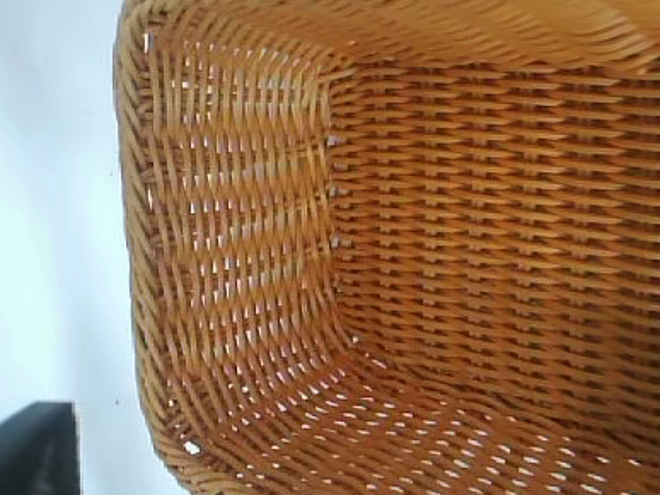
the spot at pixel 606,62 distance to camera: 24.7 cm
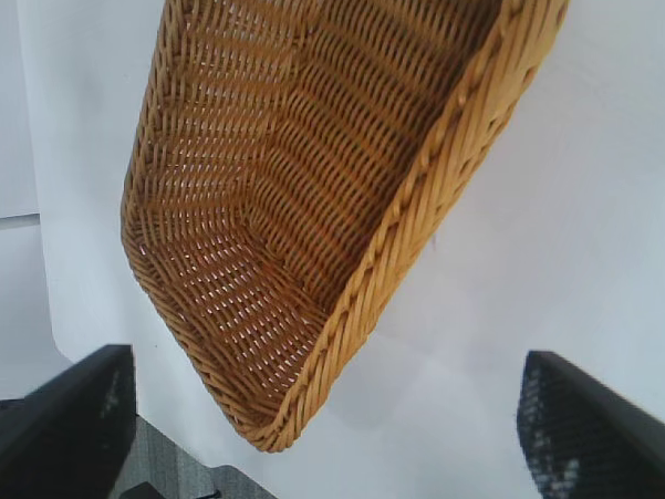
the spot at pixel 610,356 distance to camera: 24.1 cm
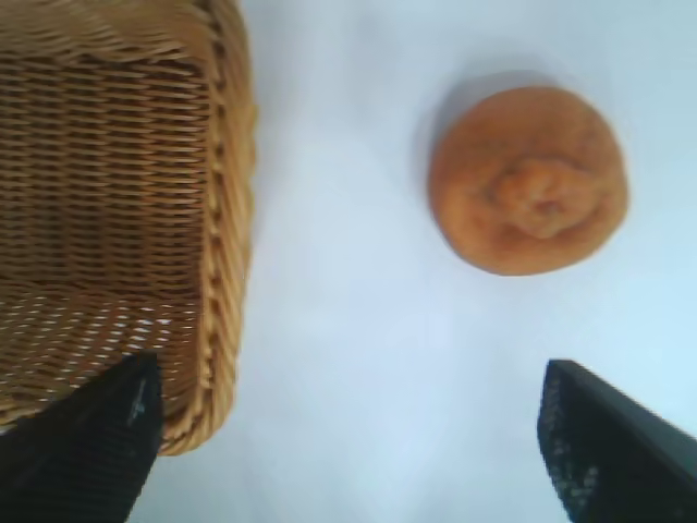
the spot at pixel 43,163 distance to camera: 28.9 cm
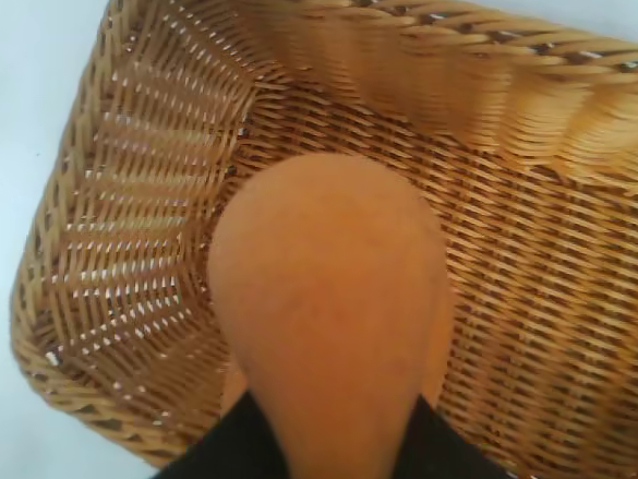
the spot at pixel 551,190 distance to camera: 23.7 cm
